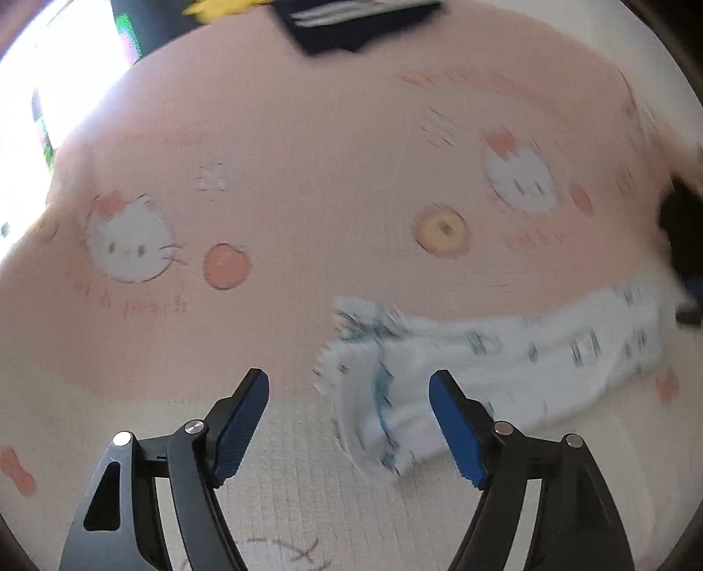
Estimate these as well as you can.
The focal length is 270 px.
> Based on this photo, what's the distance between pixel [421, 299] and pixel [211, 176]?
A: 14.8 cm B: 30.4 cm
B
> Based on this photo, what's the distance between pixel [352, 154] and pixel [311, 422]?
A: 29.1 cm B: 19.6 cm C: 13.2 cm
A
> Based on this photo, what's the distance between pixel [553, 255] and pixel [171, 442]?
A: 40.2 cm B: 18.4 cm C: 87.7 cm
A
